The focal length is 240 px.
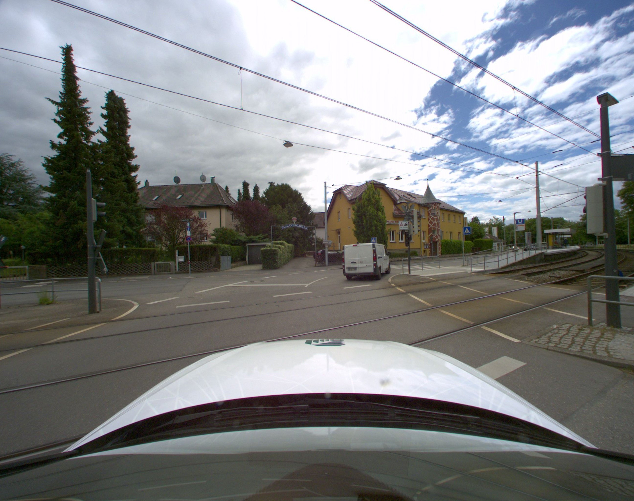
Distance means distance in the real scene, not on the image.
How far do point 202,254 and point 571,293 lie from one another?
22.0 m

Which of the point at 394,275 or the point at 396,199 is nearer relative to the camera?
the point at 394,275

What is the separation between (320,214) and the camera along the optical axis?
6693 cm

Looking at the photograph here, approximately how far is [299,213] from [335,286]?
31.7 m

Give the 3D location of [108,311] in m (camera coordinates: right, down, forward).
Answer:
(-5.95, 1.73, 6.63)

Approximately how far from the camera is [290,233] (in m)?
34.6

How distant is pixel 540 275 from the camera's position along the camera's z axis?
1331 centimetres

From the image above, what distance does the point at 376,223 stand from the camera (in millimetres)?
26973

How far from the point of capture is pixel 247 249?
26775 millimetres

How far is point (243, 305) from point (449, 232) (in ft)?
146

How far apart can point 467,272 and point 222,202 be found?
2818 centimetres

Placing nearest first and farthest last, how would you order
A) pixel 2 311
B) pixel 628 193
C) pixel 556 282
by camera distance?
pixel 2 311 < pixel 556 282 < pixel 628 193

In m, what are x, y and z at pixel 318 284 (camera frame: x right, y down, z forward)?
(-0.15, 1.69, 11.60)

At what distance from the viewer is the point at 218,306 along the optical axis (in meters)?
6.94

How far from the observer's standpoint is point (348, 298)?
7.53m

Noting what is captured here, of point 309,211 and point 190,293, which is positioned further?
point 309,211

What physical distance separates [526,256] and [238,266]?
87.7 ft

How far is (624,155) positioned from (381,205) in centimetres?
2691

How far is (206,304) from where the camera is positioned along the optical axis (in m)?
7.31

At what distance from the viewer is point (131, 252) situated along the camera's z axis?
18.0 meters

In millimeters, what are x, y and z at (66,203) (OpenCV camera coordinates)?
(-16592, -2950, 15447)

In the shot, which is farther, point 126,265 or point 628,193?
point 628,193

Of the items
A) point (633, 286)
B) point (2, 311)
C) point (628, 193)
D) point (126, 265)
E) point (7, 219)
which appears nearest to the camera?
point (2, 311)
